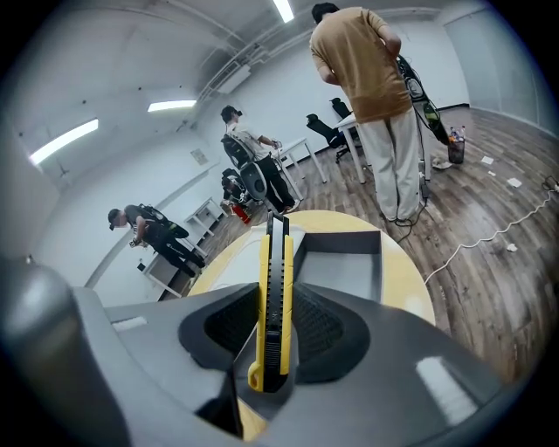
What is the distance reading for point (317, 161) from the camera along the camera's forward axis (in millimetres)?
1684

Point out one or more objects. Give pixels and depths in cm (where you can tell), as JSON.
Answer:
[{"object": "box", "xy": [350, 261]}, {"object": "knife", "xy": [272, 288], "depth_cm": 10.2}]

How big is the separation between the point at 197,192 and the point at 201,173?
1.934 feet

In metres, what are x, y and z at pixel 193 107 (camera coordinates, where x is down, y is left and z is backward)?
(-2.843, 2.155, -2.422)

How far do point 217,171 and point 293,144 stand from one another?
3.059 m

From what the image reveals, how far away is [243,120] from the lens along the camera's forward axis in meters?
2.928

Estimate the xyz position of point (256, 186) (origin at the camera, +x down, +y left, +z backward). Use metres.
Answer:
(-0.383, 0.253, -1.519)

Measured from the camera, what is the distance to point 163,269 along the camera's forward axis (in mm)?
2093

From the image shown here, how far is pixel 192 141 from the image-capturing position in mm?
3084

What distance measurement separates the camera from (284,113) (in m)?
2.660

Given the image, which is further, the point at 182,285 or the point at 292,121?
the point at 292,121

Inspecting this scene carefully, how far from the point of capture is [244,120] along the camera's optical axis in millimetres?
2932

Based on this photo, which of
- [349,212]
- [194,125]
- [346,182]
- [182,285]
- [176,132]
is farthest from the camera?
[194,125]

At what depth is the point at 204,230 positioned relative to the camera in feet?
10.205

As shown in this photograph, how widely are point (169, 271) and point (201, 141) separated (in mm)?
3637

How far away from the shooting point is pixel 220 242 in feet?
7.530

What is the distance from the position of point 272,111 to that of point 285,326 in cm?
373.4

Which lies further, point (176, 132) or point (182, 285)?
point (176, 132)
